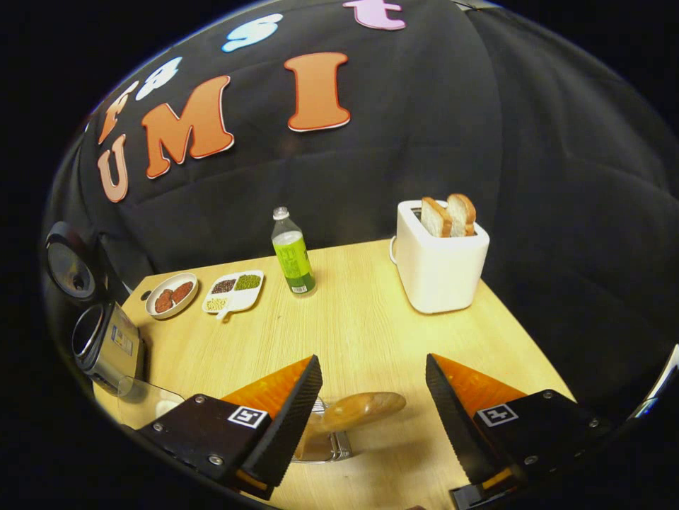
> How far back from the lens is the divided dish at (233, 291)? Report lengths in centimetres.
about 52.8 cm
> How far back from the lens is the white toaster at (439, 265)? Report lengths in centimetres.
about 32.0 cm
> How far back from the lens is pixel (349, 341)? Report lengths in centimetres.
about 36.1 cm
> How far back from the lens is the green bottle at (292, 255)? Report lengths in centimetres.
about 43.6 cm
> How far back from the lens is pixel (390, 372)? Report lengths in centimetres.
about 28.8 cm
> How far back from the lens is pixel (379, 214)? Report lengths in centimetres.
about 66.5 cm
